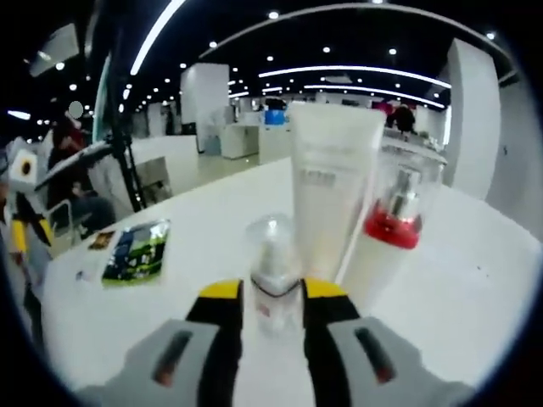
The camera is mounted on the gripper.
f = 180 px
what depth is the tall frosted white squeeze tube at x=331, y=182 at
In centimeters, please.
~10.1 centimeters

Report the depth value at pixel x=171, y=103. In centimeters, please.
~388.9 centimeters

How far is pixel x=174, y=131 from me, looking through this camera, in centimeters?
~422.7 centimeters

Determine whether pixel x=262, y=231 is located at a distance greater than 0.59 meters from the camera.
no

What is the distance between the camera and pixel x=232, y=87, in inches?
~178.7 inches

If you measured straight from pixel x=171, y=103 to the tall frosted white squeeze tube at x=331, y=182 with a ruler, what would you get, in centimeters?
~551.8 centimeters

